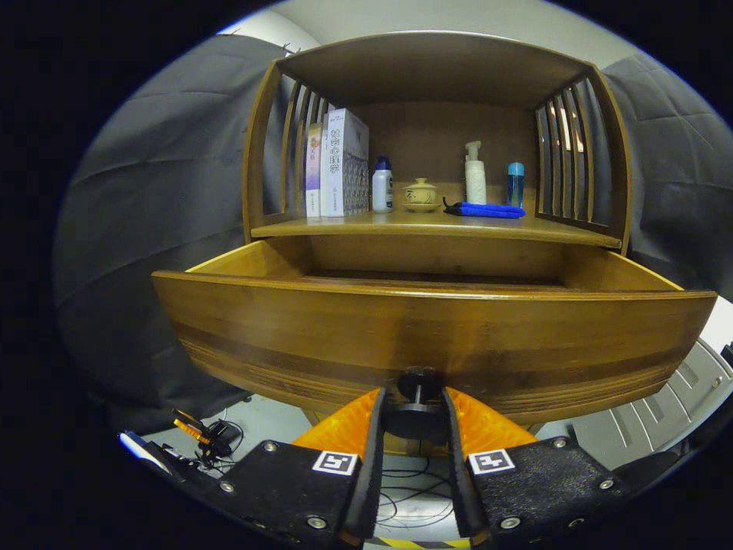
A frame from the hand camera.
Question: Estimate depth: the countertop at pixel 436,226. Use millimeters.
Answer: 280 mm

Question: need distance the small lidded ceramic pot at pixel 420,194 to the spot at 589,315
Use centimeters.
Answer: 42.7 cm

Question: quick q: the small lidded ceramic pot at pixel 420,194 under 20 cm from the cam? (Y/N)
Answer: N

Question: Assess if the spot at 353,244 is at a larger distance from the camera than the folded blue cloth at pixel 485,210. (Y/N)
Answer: Y

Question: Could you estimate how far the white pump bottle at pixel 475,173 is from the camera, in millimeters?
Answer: 457 mm

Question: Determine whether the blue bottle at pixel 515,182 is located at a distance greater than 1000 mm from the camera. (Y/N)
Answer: N

